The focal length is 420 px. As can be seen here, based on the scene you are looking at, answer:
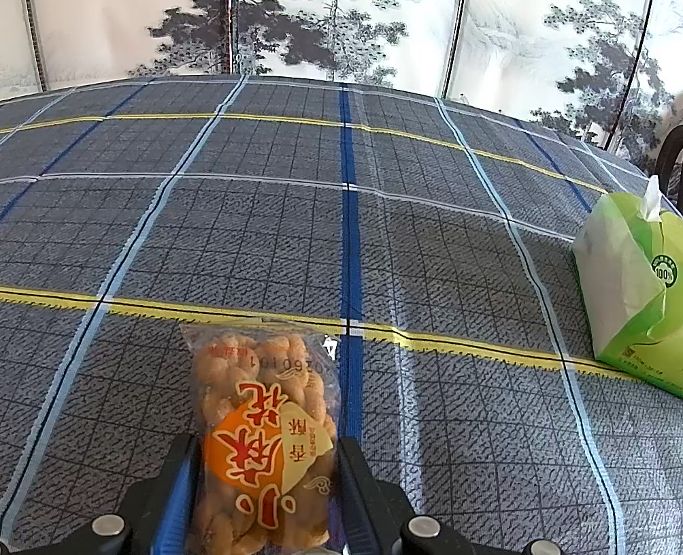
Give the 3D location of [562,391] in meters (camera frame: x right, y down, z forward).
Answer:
(0.097, 0.044, 0.157)

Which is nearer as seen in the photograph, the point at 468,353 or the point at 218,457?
the point at 218,457

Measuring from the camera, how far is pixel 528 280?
209 mm

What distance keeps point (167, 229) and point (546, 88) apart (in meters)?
1.02

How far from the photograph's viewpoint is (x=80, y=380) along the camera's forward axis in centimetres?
12.5

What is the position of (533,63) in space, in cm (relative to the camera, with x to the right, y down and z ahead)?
(48.1, -52.0, 84.0)

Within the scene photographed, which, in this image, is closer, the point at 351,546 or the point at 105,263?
the point at 351,546

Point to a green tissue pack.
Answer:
(672, 302)

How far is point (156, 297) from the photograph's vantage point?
0.16 meters

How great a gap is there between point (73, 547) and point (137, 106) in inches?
14.58

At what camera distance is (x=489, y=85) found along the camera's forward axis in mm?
896

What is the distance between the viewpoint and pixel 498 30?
797 millimetres

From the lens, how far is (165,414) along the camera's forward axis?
0.12m

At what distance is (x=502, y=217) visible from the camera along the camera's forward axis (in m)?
0.26

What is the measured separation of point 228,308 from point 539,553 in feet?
0.45

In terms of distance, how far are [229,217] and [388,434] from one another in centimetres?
13.4

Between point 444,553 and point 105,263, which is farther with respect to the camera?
point 105,263

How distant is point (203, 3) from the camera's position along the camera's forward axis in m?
0.69
